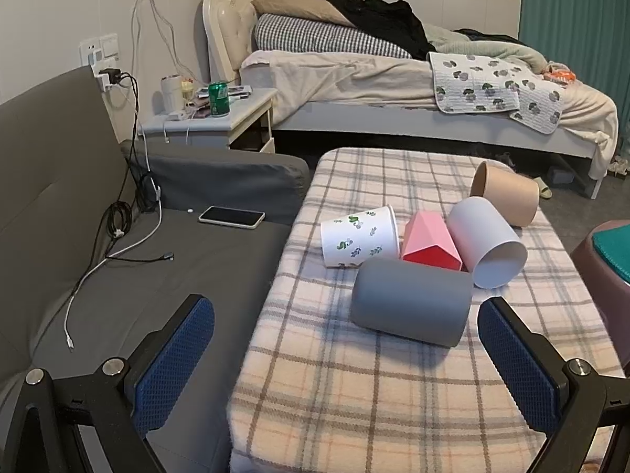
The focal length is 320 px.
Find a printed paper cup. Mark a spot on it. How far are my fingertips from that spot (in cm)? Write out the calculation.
Where the fingertips would meet: at (343, 291), depth ≈ 13.1 cm
Printed paper cup: at (358, 237), depth ≈ 33.9 cm
Forward = object depth − fingertip depth = 33.9 − 13.1 = 20.8 cm
Right of the fingertips ≈ 1.5 cm
Down from the fingertips ≈ -0.3 cm
Total distance = √(forward² + right² + down²) = √(20.8² + 1.5² + (-0.3)²) = 20.9 cm
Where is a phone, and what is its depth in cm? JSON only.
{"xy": [215, 215], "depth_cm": 78.1}
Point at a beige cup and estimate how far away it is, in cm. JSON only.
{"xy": [515, 194], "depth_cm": 39.9}
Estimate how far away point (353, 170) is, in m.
0.583
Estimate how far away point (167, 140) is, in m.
0.956
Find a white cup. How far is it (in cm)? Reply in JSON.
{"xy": [489, 246], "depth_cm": 31.3}
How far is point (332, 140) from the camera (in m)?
1.612
